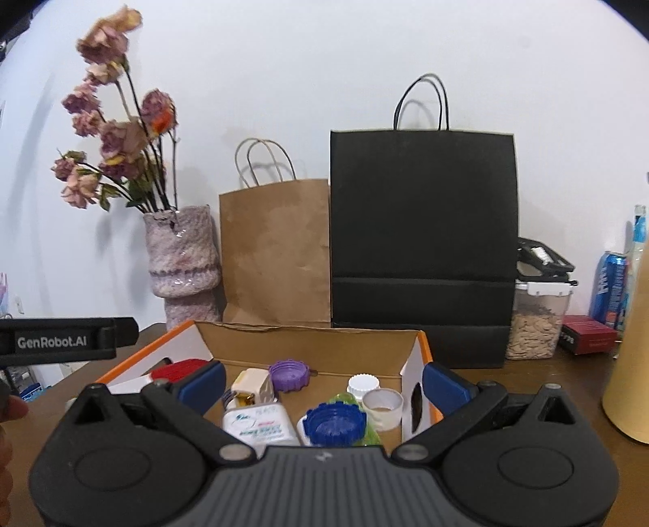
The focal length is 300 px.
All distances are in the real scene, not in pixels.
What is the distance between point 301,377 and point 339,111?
1.378ft

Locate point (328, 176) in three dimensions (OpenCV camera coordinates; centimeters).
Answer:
(0.4, -19.4, 47.8)

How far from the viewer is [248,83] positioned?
1.488 feet

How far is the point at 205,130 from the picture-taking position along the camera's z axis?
496 millimetres

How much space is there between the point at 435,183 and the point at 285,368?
12.01 inches

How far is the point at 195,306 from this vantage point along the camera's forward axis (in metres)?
0.49

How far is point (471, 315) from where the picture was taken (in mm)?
373

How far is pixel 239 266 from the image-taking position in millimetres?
495

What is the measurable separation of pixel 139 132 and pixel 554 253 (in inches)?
26.33

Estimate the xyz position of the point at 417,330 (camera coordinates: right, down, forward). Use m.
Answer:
(0.113, 0.046, 0.359)

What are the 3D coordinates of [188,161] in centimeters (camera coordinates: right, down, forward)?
(-27.6, -26.4, 52.0)

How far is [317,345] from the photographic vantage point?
39.4 cm

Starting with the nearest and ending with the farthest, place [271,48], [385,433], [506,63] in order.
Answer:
[385,433], [506,63], [271,48]

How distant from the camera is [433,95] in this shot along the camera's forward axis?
1.316 feet

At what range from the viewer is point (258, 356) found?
420 millimetres

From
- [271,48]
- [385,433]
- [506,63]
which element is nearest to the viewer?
[385,433]

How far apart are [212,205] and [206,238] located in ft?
0.30

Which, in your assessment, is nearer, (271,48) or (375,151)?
(375,151)

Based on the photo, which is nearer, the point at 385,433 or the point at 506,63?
the point at 385,433

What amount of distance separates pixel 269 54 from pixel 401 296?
19.61 inches

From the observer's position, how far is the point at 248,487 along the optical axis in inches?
1.77

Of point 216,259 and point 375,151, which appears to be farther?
point 216,259

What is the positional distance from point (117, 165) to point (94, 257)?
477 mm
